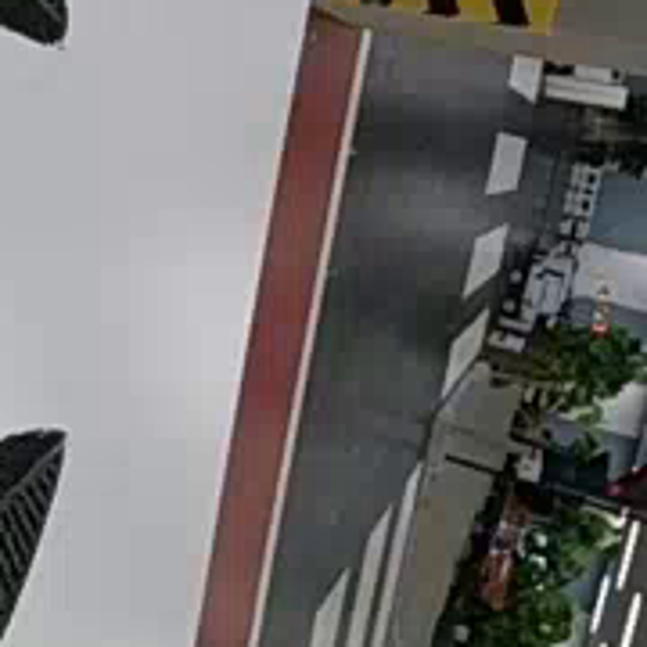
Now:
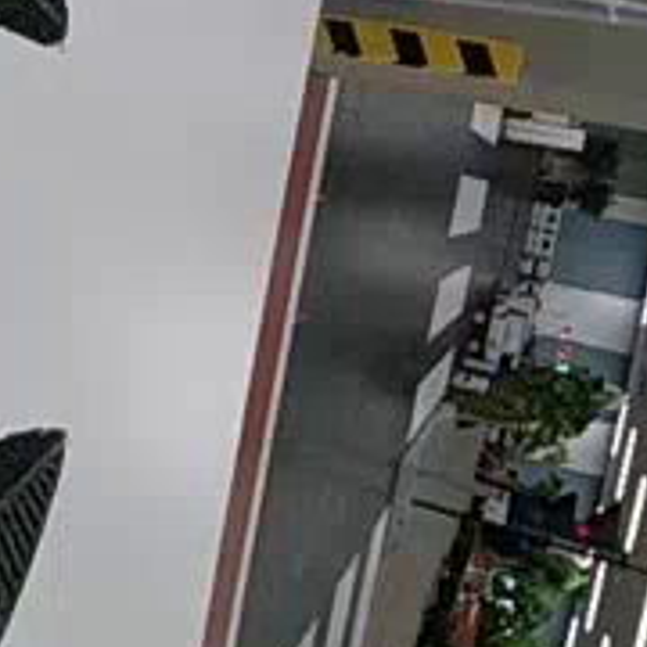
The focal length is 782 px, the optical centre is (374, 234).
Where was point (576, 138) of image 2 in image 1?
[619, 95]
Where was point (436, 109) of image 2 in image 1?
[472, 64]
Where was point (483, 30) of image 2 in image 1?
out of view
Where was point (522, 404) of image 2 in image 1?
[558, 364]
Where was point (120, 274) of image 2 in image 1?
[102, 195]
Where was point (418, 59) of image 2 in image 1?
[449, 8]
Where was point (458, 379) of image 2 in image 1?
[493, 338]
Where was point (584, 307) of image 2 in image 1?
[622, 268]
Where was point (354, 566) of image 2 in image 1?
[385, 519]
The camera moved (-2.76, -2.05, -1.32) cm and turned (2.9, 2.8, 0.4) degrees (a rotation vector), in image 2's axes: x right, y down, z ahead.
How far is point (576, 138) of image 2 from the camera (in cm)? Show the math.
In image 1: (619, 95)
Lens distortion: small
Without the rotation = (619, 95) rotated by (-2.9, -2.8, -0.4) degrees = (575, 136)
Disparity in y = 136 - 138 = -2 px, too small to triangulate
Depth by eye ≈ 893.3 cm
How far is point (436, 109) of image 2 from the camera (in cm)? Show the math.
In image 1: (472, 64)
Lens distortion: small
Without the rotation = (472, 64) rotated by (-2.9, -2.8, -0.4) degrees = (432, 105)
Disparity in x = 432 - 436 = -4 px, too small to triangulate
Depth by eye ≈ 531.6 cm
